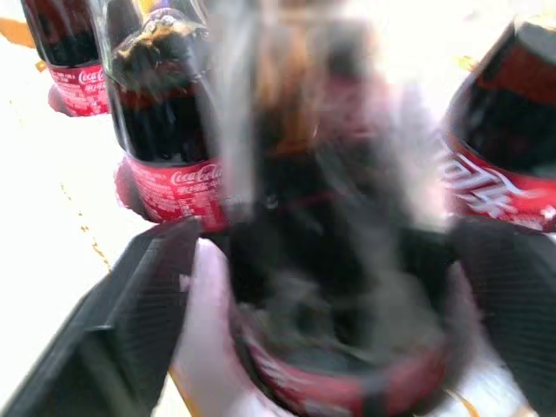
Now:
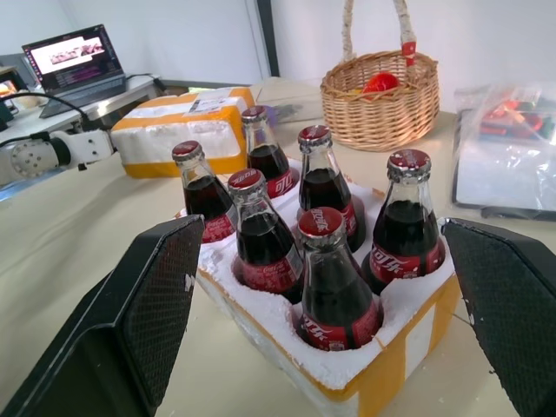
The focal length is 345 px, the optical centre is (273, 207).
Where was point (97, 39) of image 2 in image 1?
out of view
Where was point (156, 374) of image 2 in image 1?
on the gripper
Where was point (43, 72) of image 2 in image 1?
out of view
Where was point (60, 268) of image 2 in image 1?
out of view
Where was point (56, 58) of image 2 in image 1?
out of view
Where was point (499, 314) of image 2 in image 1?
on the gripper
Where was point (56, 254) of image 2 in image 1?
out of view
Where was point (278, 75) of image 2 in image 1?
out of view
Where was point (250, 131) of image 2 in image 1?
out of view
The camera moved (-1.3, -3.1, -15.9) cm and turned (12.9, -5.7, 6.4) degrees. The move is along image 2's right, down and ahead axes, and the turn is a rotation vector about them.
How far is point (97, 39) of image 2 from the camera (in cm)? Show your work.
Same point in image 1: out of view, so can't triangulate
Depth by eye ~ 146.0 cm
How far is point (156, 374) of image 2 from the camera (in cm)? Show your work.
Same point in image 1: it moves with the camera, so can't triangulate
Depth by eye ~ 6.8 cm
